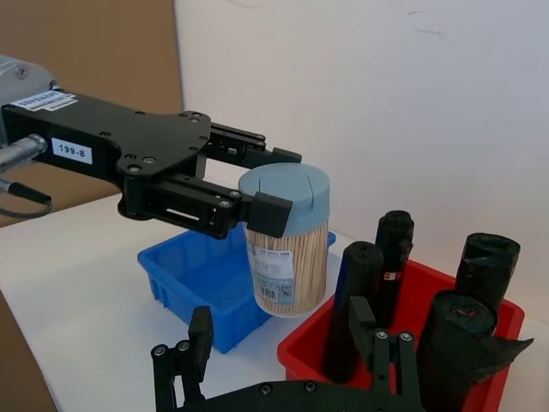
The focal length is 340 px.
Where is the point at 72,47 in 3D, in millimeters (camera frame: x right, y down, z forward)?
(-387, -305, 643)

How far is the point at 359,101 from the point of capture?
53.0cm

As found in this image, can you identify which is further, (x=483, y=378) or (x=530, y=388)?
(x=530, y=388)

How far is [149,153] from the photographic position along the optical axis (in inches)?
6.28

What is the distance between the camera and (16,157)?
15.1 cm

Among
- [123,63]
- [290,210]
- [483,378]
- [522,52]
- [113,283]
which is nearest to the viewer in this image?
[290,210]

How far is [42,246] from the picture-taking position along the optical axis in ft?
1.946

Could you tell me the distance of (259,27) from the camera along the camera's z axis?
2.003ft

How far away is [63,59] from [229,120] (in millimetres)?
338

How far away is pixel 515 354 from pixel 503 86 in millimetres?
313

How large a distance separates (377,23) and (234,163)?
379mm

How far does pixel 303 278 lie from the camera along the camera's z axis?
18.7 cm

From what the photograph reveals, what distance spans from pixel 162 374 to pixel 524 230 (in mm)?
485

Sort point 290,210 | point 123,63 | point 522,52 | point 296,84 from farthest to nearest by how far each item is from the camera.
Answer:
1. point 123,63
2. point 296,84
3. point 522,52
4. point 290,210

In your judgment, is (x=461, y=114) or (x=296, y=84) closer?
(x=461, y=114)

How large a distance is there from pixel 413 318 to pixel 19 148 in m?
0.471

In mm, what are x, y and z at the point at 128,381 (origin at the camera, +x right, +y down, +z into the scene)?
(-164, 198, 378)

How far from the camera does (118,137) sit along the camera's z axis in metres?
0.164

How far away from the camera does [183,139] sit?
0.591 ft

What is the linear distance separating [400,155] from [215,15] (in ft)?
1.517

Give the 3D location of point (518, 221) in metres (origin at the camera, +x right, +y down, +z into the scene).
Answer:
(0.321, 0.019, 0.439)

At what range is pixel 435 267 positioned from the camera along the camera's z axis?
0.550 metres

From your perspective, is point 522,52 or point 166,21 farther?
point 166,21
